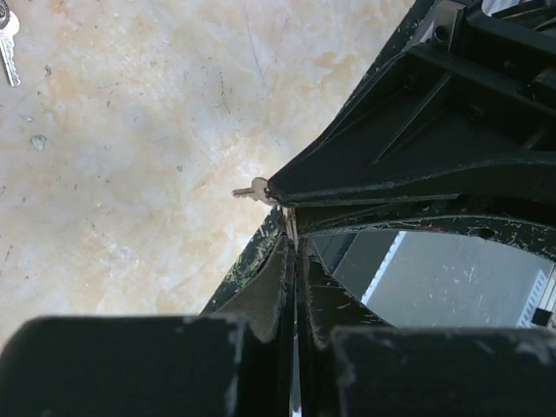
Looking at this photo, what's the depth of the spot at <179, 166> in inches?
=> 11.7
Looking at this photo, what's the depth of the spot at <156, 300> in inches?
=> 11.8
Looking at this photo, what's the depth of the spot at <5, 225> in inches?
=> 9.5
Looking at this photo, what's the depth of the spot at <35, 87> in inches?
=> 9.5
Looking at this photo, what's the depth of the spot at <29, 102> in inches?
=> 9.5
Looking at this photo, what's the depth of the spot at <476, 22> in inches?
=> 5.6
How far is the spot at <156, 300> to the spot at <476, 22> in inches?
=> 10.4
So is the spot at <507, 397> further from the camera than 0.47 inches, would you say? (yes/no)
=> Yes.
